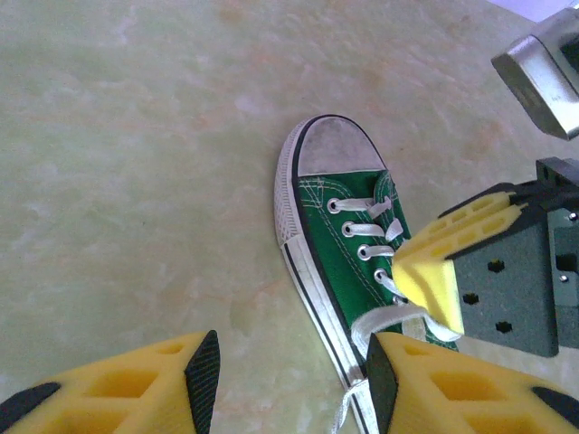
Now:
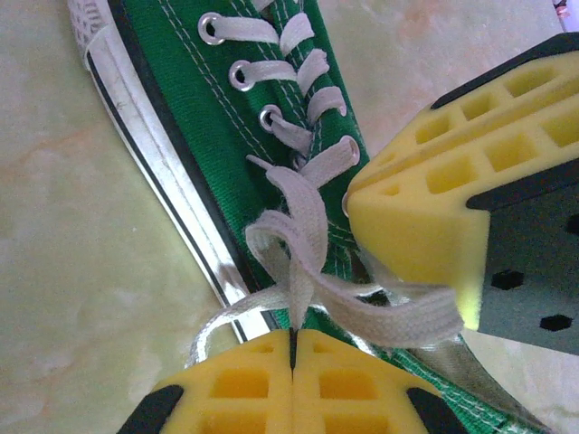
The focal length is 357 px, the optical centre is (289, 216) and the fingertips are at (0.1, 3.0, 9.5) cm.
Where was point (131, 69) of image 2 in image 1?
[309, 255]
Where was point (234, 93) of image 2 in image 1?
[360, 261]
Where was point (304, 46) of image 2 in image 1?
[399, 238]
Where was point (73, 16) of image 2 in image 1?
[280, 226]
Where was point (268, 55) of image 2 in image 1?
[379, 242]
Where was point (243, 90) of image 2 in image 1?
[365, 260]
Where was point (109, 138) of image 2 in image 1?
[289, 284]
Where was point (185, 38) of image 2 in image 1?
[335, 235]
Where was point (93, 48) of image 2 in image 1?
[290, 243]
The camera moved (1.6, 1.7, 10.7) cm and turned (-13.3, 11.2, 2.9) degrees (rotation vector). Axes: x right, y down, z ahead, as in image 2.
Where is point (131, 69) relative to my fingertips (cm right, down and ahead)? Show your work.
Same point in image 1: (309, 255)
Lens distortion: small
Without the rotation = (309, 255) rotated by (13.3, -11.2, -2.9) degrees = (238, 172)
Shift in x = 238 - 131 = 107 px
Pixels from centre = 238 - 289 = -51 px
Depth = (focal length × move right - pixels from centre × move ahead) / shift = (357 × 1.6 - (-51) × 10.7) / 107 = (571.2 - (-545.7)) / 107 = 1116.9 / 107 = 10.4 cm
Right of the camera = (x - centre x) × depth / focal length = (131 - 289) × 10.4 / 357 = -4.6 cm
Down from the camera = (y - centre y) × depth / focal length = (69 - 216) × 10.4 / 357 = -4.3 cm
From the fingertips = (right, down, depth) - fingertips = (-4.6, -4.3, 10.4) - (0.1, 3.0, 9.5) = (-4.7, -7.3, 0.9) cm
Would closing now pinch that exact spot? no
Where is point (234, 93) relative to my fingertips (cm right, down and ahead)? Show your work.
Same point in image 1: (360, 261)
Lens distortion: small
Without the rotation = (360, 261) rotated by (13.3, -11.2, -2.9) degrees = (289, 176)
Shift in y = 176 - 93 = 83 px
Pixels from centre = 176 - 216 = -40 px
Depth = (focal length × move down - pixels from centre × move ahead) / shift = (357 × 1.7 - (-40) × 10.7) / 83 = (606.9 - (-428)) / 83 = 1034.9 / 83 = 12.5 cm
Right of the camera = (x - centre x) × depth / focal length = (234 - 289) × 12.5 / 357 = -1.9 cm
Down from the camera = (y - centre y) × depth / focal length = (93 - 216) × 12.5 / 357 = -4.3 cm
From the fingertips = (right, down, depth) - fingertips = (-1.9, -4.3, 12.5) - (0.1, 3.0, 9.5) = (-2.0, -7.3, 3.0) cm
Would closing now pinch that exact spot? no
